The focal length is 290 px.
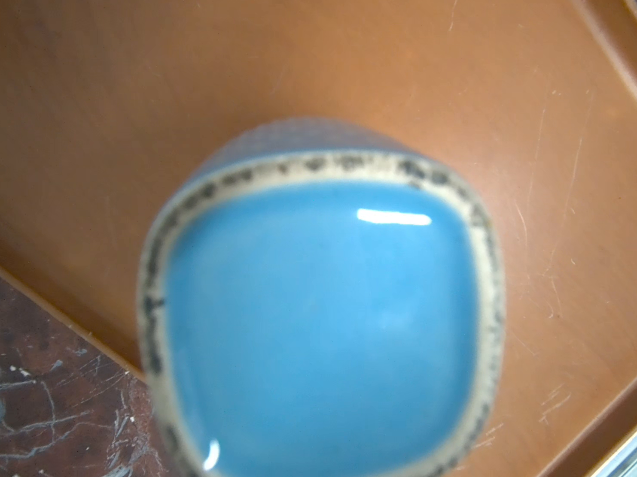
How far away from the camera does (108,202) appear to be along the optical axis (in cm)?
13.4

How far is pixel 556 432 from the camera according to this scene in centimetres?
17.7

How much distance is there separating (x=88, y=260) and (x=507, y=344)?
0.729ft

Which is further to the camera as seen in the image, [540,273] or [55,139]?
[540,273]

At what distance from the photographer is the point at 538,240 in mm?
154

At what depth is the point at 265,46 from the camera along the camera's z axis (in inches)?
4.99

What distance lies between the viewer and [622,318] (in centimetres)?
16.7

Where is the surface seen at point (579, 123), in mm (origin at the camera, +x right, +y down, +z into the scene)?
(133, -55, 144)

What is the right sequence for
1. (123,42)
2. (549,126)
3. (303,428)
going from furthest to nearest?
(549,126), (123,42), (303,428)

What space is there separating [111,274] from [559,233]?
0.755ft

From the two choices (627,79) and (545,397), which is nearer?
(627,79)

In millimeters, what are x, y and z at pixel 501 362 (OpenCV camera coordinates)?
(105, 66, 165)

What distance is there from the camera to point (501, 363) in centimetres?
16.5

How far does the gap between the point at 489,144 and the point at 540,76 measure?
0.124 ft

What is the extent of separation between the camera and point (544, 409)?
17.3cm

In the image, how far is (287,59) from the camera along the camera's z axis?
12.8 centimetres

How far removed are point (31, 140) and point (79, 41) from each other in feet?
0.148

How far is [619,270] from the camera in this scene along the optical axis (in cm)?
16.1

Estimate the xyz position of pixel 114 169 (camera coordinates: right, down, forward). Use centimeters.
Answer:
(-9.3, -2.9, 13.2)

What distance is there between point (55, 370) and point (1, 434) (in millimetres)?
45

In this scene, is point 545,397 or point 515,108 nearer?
point 515,108

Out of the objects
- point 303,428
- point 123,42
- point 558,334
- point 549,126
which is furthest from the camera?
point 558,334

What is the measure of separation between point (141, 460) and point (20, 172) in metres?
0.150
